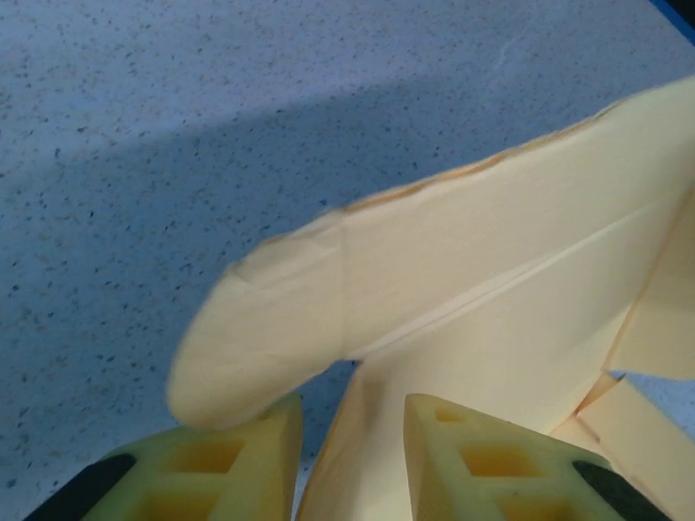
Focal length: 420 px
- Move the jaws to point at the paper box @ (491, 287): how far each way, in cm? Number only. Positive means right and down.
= +3.5, -1.7
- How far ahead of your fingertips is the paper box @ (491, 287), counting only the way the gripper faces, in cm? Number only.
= 2.7
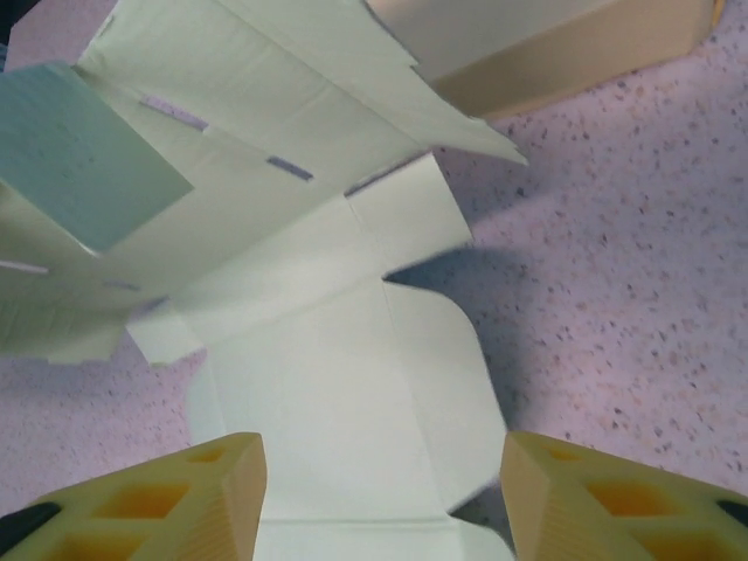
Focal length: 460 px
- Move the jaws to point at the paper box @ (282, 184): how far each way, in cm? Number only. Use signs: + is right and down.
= -3.9, -2.8
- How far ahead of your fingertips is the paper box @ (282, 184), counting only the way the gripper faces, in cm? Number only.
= 11.3
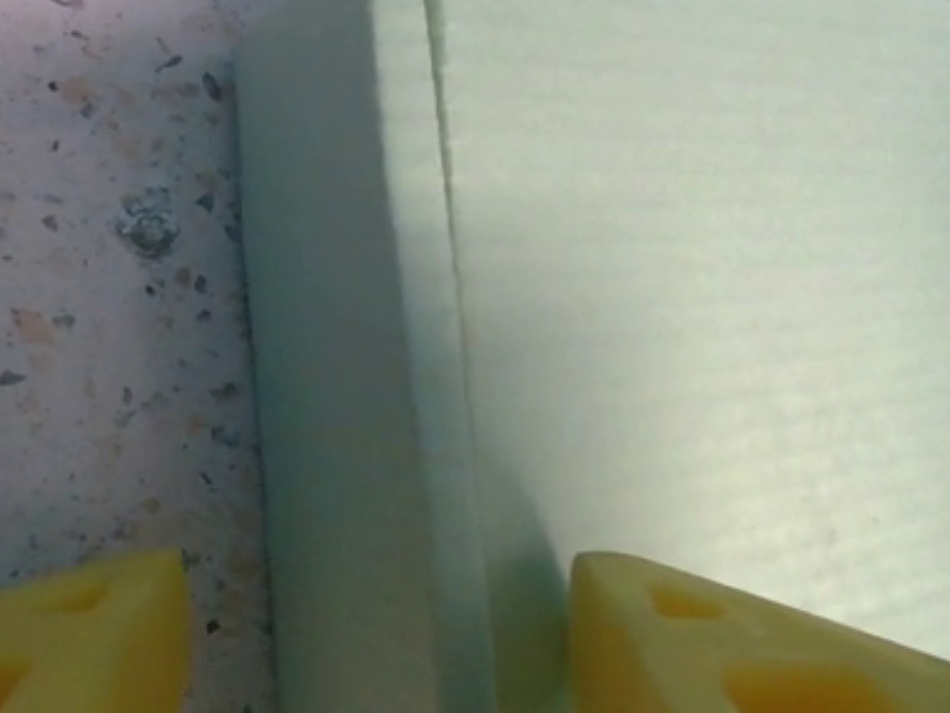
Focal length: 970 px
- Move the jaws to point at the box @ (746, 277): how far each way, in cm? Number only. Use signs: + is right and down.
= +4.2, -1.9
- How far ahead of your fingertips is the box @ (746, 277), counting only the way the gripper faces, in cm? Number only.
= 3.1
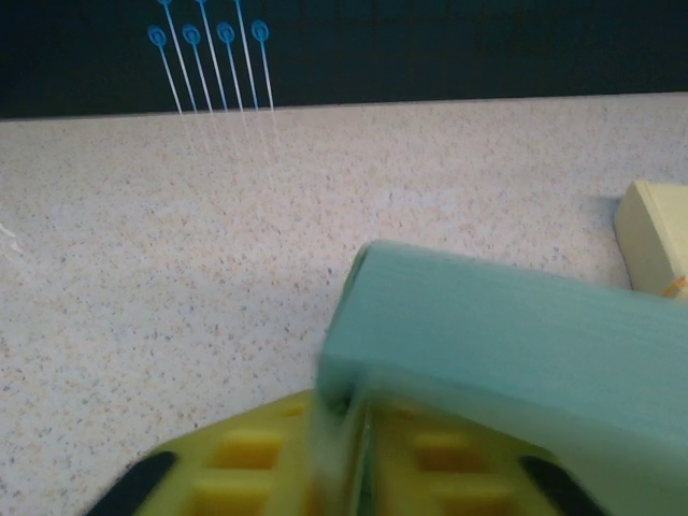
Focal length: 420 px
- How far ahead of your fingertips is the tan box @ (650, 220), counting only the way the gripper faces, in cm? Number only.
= 18.8
